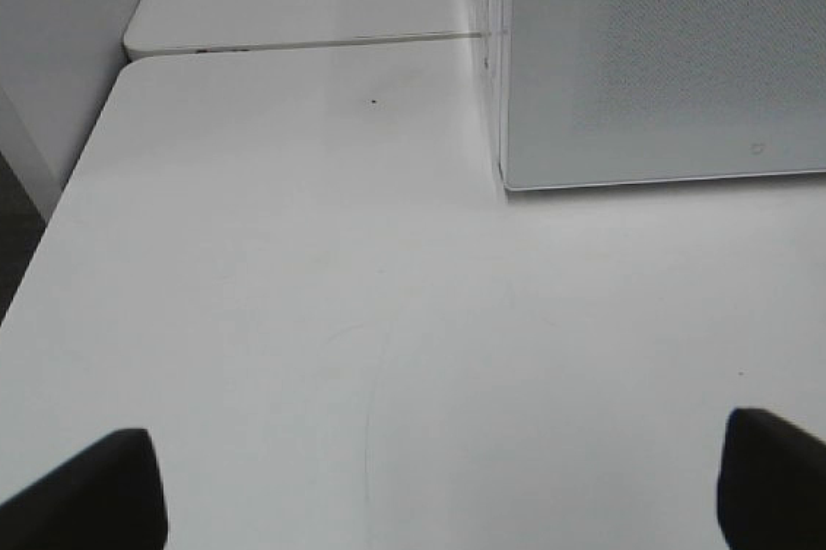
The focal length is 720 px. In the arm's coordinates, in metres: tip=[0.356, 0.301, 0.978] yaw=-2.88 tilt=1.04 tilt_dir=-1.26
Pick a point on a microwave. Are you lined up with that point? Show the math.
Microwave: pixel (612, 88)
Where the gripper would land if it went straight down: below the picture
Error right in the picture ≈ 0.100 m
Error up in the picture ≈ 0.352 m
Picture right, in the arm's axes = (cos(yaw), sin(yaw)) = (cos(-2.88), sin(-2.88)) = (-0.966, -0.259)
Picture up, in the arm's axes = (-sin(yaw), cos(yaw)) = (0.259, -0.966)
Move = error right * picture right + error up * picture up = 0.100 * (-0.966, -0.259) + 0.352 * (0.259, -0.966) = (-0.005, -0.366) m
New position = tip + move = (0.356, 0.301) + (-0.005, -0.366) = (0.351, -0.065) m
Length of the move = sqrt((-0.005)^2 + (-0.366)^2) = 0.366 m
Lined up (within 0.02 m)? 0.366 >= 0.02, so no
